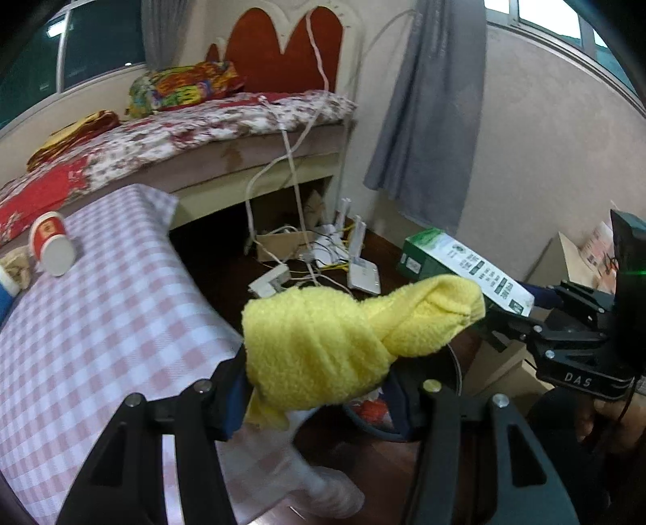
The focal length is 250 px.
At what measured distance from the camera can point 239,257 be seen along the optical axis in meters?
0.873

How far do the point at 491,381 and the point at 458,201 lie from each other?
16.39 inches

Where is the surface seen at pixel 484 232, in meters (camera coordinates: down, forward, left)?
(-0.128, 0.613, -0.508)

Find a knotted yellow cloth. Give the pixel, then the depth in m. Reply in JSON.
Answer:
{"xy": [335, 343], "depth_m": 0.083}

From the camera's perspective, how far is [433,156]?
0.470 metres

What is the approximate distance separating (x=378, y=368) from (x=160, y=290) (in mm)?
193

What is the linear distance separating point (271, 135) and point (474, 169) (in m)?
0.575

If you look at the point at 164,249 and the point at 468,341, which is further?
the point at 468,341

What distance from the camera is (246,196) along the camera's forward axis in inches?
26.07

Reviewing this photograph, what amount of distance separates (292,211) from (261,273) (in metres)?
0.320

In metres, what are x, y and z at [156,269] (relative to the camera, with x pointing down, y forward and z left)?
(-0.005, 0.206, 0.155)

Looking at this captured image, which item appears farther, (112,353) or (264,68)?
(264,68)

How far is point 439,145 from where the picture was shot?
0.448 m

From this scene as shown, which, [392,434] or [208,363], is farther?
[392,434]

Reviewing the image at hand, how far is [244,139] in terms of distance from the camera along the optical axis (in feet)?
1.758

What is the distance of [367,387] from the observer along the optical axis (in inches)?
3.39

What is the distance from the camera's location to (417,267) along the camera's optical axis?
8.04 inches

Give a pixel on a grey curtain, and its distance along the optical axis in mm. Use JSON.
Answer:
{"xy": [428, 113], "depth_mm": 435}

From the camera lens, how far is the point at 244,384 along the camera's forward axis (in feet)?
0.283
